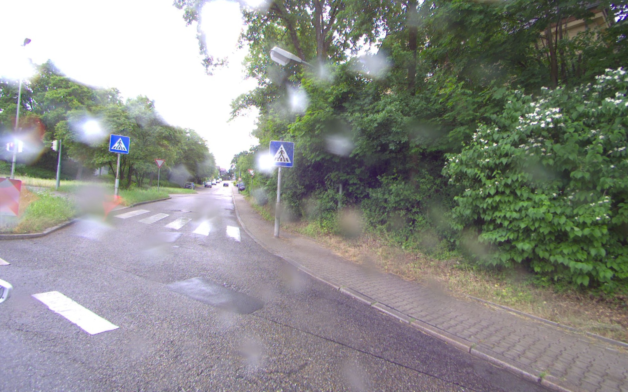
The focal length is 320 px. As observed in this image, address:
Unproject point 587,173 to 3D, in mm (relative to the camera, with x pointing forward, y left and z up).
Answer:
(4927, -4153, 456)

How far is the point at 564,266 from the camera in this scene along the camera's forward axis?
561 cm

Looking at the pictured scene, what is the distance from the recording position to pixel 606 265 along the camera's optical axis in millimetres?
5123

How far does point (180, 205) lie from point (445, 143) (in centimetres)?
1754

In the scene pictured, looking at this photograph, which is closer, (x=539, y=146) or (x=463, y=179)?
(x=539, y=146)

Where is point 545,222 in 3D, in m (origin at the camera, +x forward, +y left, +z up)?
(5.29, -3.77, -0.28)

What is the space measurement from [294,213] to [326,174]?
2273 mm

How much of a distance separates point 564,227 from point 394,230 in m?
4.30

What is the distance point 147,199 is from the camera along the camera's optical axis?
19327 mm

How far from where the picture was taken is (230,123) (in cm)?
3064

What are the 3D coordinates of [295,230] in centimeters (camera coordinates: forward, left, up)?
(1224, 75, -96)

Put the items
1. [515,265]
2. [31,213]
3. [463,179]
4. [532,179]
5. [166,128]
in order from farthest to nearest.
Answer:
[166,128], [31,213], [463,179], [515,265], [532,179]

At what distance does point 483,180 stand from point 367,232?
4.43 m

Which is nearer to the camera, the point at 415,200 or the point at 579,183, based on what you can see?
the point at 579,183

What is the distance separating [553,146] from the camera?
5.01 metres

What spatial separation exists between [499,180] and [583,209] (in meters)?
1.27

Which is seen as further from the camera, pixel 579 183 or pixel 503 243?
pixel 503 243

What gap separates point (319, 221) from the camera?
11.3m

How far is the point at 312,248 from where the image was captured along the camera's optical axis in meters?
9.45

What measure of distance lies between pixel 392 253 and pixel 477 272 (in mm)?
2077

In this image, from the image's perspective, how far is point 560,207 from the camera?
17.3 feet

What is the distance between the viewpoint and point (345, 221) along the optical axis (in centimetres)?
1074

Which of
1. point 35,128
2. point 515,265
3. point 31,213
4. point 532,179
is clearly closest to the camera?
point 532,179
